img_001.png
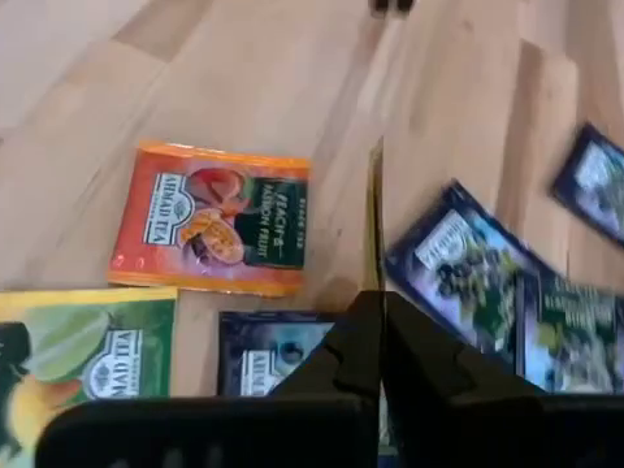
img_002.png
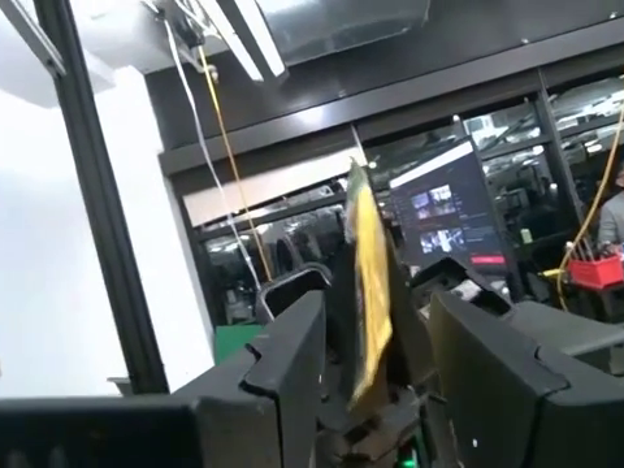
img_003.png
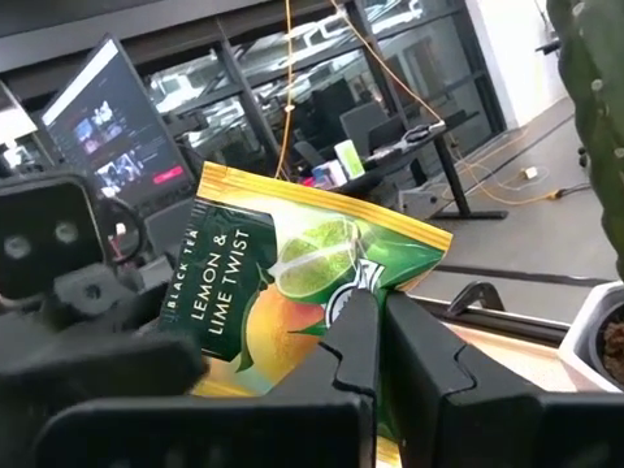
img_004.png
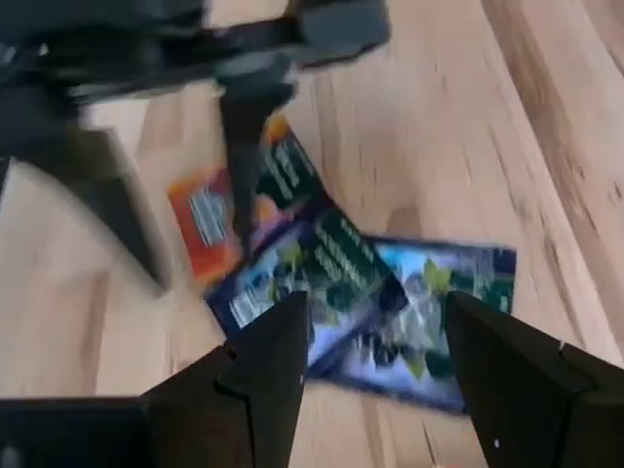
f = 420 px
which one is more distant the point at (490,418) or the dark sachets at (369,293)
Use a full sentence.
Of the pair the point at (490,418) and the dark sachets at (369,293), the one farther out is the dark sachets at (369,293).
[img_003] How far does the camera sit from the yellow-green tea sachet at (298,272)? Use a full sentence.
The yellow-green tea sachet at (298,272) has a depth from the camera of 11.2 cm.
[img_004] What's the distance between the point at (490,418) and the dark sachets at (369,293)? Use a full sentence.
The point at (490,418) and the dark sachets at (369,293) are 9.2 cm apart.
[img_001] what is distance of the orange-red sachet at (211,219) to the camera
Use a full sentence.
The orange-red sachet at (211,219) lies at roughly 18.2 cm from the camera.
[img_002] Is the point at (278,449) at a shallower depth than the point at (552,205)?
yes
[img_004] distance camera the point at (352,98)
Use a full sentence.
The z-distance from the camera to the point at (352,98) is 22.3 cm.
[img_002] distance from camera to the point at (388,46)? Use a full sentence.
The camera sees the point at (388,46) at a depth of 364.1 cm.
